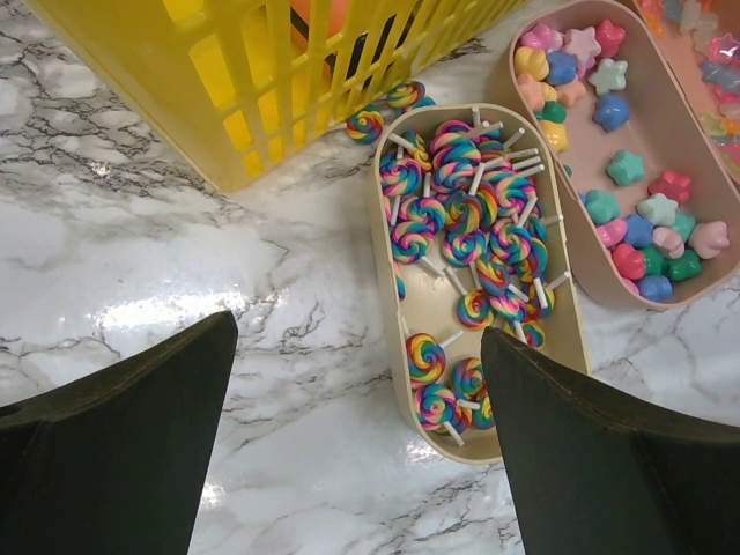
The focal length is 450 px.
**Who is nearer to the camera, the surface at (199, 45) or the surface at (380, 450)?**
surface at (199, 45)

**Who is nearer to the camera, the surface at (224, 182) or the pink tray at (578, 260)?**
surface at (224, 182)

**Who is nearer to the camera, the beige tray at (385, 288) or the surface at (226, 116)?**
surface at (226, 116)

